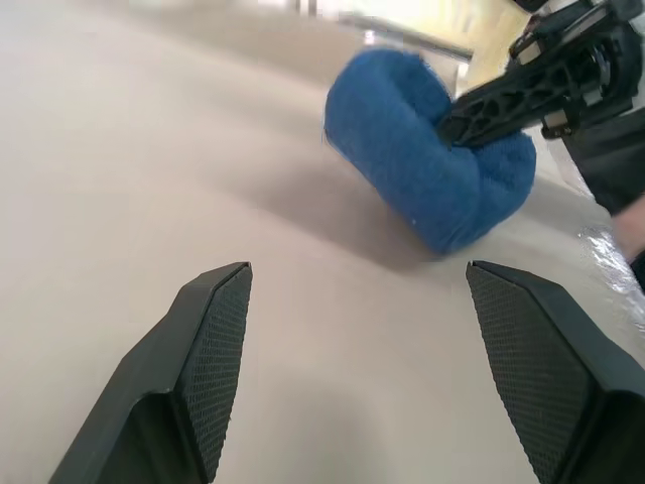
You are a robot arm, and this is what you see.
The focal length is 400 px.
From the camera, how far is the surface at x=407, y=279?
7.3 inches

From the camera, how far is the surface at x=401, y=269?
7.5 inches

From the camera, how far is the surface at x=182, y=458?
2.5 inches

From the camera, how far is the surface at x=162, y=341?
2.6 inches

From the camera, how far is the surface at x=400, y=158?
7.1 inches

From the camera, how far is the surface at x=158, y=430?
2.3 inches

